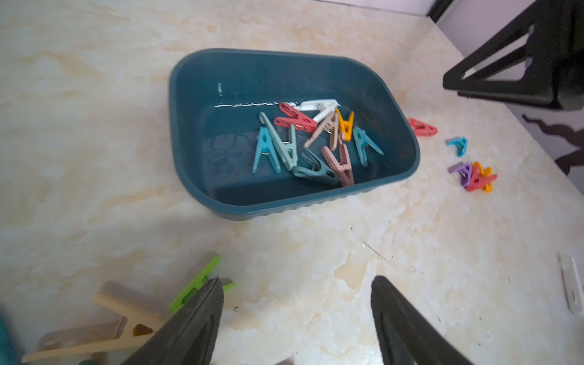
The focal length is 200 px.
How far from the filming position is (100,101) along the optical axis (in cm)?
21.5

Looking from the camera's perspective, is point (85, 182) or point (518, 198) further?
point (518, 198)

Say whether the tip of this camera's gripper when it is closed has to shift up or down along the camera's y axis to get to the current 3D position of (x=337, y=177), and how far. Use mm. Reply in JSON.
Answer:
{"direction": "up", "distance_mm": 49}

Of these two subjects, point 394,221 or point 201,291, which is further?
point 394,221

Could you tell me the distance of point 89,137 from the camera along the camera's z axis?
196 mm

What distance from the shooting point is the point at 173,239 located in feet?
0.59

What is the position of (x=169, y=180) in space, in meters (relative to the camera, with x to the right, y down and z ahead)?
(-0.121, 0.004, 0.200)

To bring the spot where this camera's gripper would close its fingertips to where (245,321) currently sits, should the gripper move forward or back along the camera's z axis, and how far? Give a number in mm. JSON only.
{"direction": "forward", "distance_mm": 76}

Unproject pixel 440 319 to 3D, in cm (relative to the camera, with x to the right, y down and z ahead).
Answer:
(16.0, 14.5, 22.0)

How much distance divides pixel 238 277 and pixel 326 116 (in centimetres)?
21.4

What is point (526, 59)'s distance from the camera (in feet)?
0.52

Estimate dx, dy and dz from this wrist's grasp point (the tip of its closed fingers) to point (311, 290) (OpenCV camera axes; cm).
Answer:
(1.7, 5.2, 10.0)

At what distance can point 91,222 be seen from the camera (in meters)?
0.17

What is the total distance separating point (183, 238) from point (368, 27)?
0.54 metres

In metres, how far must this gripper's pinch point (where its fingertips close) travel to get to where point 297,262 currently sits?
0.11

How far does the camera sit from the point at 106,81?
22.6 centimetres

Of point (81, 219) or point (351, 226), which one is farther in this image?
point (351, 226)

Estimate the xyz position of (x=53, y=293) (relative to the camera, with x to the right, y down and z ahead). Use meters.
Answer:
(-0.171, 0.078, 0.146)

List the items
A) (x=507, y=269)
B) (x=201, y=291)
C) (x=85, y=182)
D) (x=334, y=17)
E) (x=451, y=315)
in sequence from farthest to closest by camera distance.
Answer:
(x=334, y=17) > (x=507, y=269) > (x=451, y=315) > (x=85, y=182) > (x=201, y=291)

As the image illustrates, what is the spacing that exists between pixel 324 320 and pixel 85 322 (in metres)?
0.18

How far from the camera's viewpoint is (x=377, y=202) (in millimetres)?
262

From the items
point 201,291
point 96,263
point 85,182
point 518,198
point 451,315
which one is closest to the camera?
point 201,291

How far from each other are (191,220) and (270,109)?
0.523 feet

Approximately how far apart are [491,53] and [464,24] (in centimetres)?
61.2

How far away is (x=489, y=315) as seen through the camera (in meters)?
0.24

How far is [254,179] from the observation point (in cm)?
22.4

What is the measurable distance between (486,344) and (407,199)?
16.3 cm
